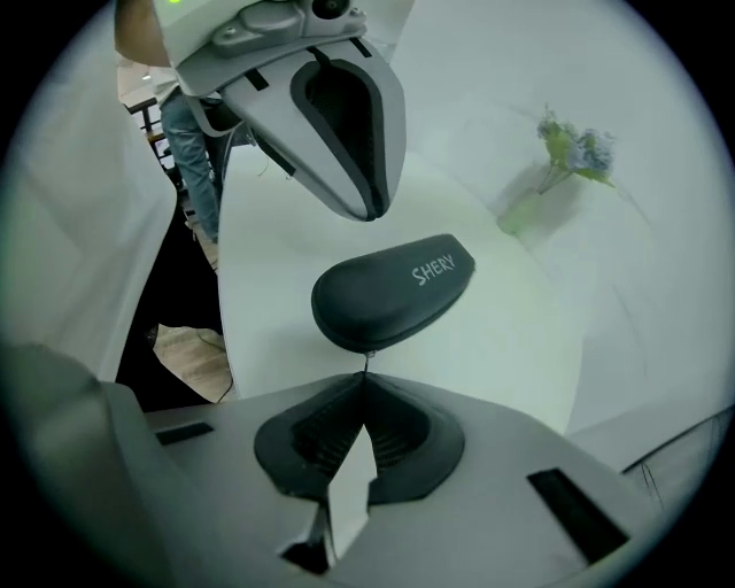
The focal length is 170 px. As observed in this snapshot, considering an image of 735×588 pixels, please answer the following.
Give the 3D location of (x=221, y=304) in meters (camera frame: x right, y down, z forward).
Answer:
(-0.121, 0.012, 0.119)

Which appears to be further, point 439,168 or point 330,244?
point 439,168

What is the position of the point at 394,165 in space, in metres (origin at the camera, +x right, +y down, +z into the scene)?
(0.016, -0.071, 0.086)

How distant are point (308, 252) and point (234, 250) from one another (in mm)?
76

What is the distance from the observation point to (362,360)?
13.2cm

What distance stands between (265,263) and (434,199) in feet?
1.136

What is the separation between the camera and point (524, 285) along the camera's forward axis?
0.259 meters

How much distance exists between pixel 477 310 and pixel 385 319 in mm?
149

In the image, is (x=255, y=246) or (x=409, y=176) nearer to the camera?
(x=255, y=246)

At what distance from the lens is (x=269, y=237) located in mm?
168

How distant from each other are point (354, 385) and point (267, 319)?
0.276 feet

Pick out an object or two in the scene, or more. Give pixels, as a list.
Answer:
- case (391,293)

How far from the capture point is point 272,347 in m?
0.117

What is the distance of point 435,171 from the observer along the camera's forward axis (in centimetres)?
45.9

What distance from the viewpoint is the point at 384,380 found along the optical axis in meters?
0.098

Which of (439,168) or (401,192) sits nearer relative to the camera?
(401,192)

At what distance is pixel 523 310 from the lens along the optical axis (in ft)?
0.725

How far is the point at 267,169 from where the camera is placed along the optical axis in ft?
0.804
